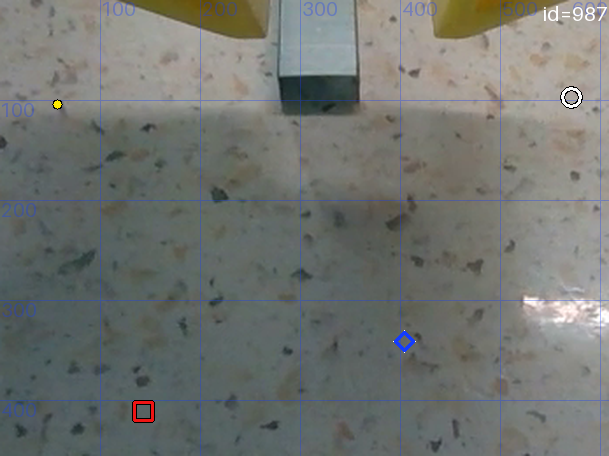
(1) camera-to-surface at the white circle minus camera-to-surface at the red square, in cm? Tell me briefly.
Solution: It's 2.3 centimeters farther away.
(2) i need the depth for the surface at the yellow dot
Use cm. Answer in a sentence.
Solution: The camera is 11.1 centimeters from the surface at the yellow dot.
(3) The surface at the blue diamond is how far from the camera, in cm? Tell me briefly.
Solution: I'd say 8.8 centimeters.
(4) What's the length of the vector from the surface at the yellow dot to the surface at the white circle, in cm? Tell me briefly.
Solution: That's roughly 8.1 centimeters.
